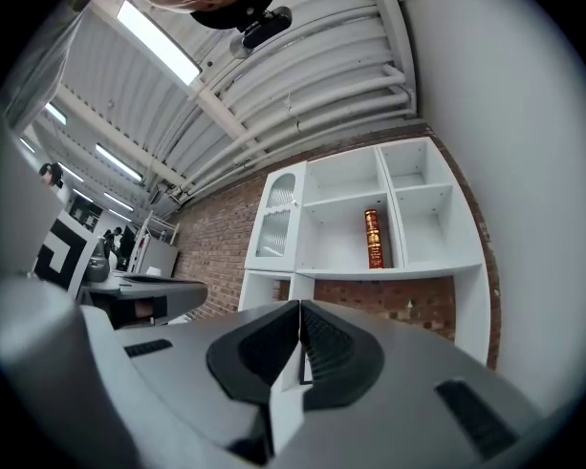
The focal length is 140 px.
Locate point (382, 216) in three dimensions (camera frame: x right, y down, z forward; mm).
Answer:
(445, -89, 637)

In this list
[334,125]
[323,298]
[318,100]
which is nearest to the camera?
[323,298]

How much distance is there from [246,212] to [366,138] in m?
1.387

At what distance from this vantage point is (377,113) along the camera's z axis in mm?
878

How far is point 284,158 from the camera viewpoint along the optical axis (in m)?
1.538

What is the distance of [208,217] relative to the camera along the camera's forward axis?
197.6 centimetres

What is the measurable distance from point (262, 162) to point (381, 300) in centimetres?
181.8

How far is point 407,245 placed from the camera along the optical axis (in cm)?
58.4

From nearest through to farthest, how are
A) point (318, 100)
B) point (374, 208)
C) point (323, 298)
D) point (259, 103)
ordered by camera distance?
point (374, 208)
point (323, 298)
point (318, 100)
point (259, 103)

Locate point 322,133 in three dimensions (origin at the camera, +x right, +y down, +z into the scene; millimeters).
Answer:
(270, -944, 1152)

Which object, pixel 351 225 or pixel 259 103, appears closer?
pixel 351 225

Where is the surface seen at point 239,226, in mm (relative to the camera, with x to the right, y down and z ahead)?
(-556, -78, 1447)

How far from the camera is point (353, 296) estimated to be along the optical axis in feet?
2.262

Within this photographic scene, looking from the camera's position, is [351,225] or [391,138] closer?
[351,225]

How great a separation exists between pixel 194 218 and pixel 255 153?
1722mm

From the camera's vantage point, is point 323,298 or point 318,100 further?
point 318,100

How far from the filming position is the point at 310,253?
2.323ft

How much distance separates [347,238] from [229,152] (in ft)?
5.214

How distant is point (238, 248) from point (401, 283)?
4.200 feet

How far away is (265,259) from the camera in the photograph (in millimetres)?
667

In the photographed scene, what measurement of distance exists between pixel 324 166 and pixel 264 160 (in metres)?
1.118

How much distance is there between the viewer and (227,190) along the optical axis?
1.990 metres

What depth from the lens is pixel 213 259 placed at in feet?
4.848
